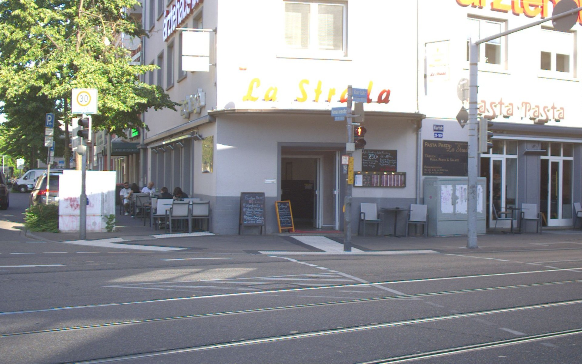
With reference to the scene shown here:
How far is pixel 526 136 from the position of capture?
31.2m

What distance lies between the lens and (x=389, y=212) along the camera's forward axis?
92.6ft

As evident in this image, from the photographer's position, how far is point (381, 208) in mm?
28060

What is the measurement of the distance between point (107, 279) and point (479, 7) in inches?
715

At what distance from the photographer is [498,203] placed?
101 feet

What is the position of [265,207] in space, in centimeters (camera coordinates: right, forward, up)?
(-60, 2700, -75)

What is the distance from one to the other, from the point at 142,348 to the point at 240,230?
60.4 ft

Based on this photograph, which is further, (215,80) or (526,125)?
(526,125)

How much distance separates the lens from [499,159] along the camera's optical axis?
101 feet

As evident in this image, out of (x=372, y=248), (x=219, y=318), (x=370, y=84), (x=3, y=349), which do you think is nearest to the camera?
(x=3, y=349)

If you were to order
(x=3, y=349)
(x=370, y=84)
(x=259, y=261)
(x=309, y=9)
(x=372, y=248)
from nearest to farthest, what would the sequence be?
(x=3, y=349) < (x=259, y=261) < (x=372, y=248) < (x=370, y=84) < (x=309, y=9)

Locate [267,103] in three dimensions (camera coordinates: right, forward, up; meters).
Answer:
(-0.57, 27.50, 1.96)

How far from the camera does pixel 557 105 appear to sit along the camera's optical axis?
32025 mm

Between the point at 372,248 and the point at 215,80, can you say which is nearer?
the point at 372,248

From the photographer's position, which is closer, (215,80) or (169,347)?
(169,347)

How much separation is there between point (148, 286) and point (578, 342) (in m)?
6.27

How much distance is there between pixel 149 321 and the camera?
34.6ft

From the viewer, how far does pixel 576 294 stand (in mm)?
13792

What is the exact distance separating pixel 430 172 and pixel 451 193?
2.71 feet

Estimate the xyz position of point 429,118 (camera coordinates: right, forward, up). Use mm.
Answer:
(3660, 26956, 1553)

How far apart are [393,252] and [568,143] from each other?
1113 centimetres

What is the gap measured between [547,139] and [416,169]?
547 centimetres

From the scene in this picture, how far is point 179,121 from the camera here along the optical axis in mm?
36690
